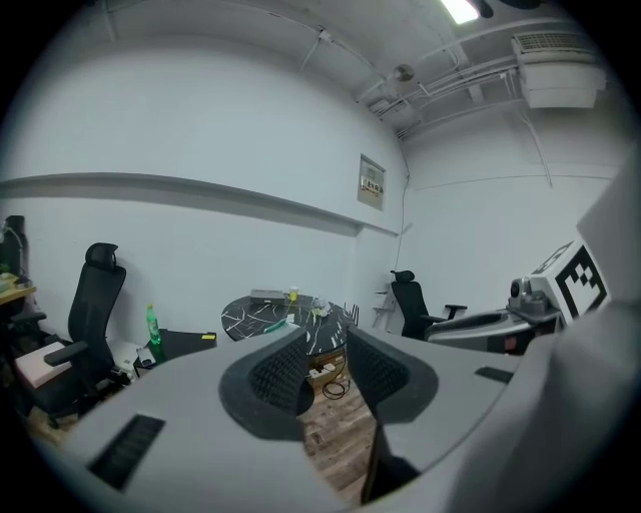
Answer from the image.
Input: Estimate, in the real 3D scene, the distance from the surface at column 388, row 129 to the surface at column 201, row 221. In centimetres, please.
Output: 252.0
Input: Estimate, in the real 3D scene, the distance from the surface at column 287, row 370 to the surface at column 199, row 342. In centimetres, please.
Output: 107.3
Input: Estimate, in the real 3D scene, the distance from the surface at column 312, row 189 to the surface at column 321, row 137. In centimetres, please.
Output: 53.4
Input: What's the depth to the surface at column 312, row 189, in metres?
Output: 1.185
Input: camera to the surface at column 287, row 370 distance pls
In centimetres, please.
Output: 8.2
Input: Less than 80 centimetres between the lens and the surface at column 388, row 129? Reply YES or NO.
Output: NO
